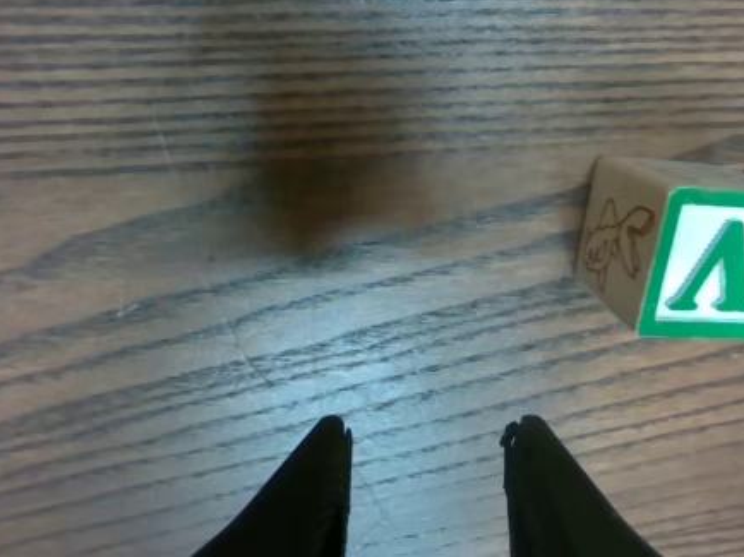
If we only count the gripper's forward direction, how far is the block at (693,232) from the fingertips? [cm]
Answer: 2.0 cm.
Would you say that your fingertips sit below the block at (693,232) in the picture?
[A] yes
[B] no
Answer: A
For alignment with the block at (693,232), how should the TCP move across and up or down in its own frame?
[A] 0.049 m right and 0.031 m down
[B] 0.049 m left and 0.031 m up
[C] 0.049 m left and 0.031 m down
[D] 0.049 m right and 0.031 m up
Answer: D
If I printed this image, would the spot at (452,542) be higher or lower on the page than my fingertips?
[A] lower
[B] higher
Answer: A
